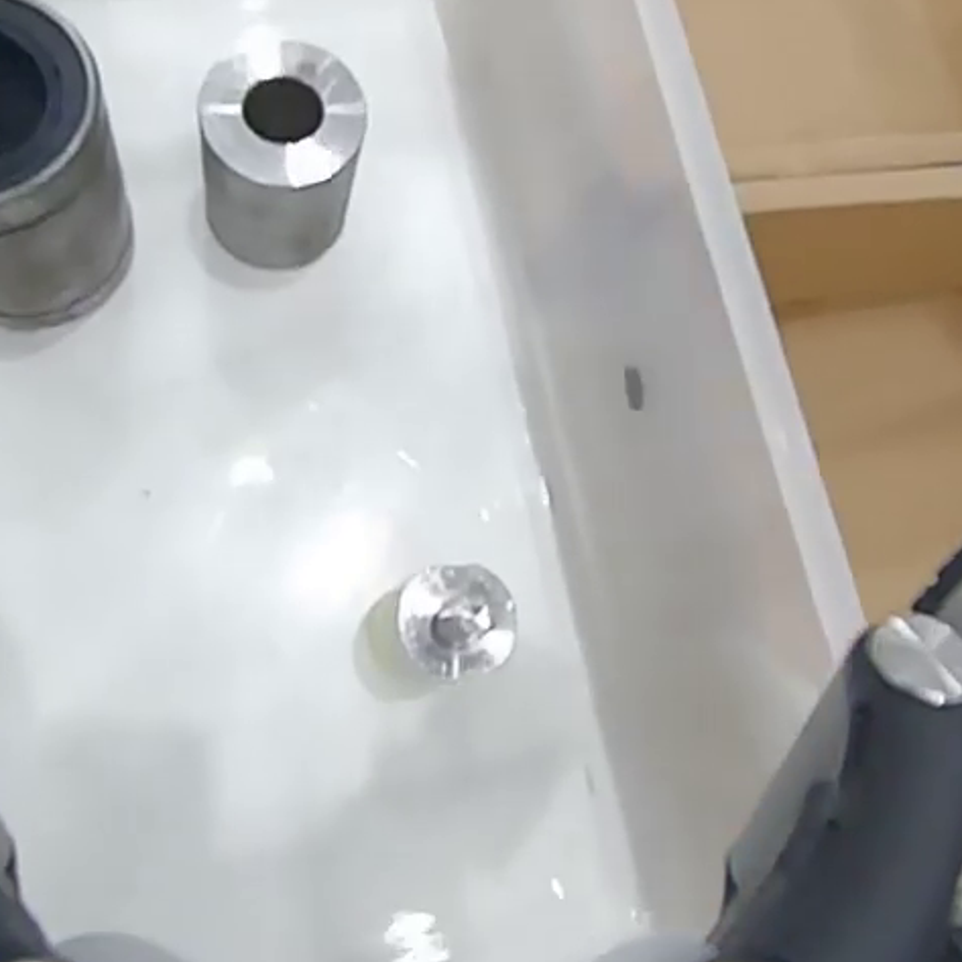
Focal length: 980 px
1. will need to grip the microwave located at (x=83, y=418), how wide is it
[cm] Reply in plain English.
I can't tell, because I don't see any microwave.
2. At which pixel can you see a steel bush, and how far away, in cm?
(x=279, y=153), 21.9 cm
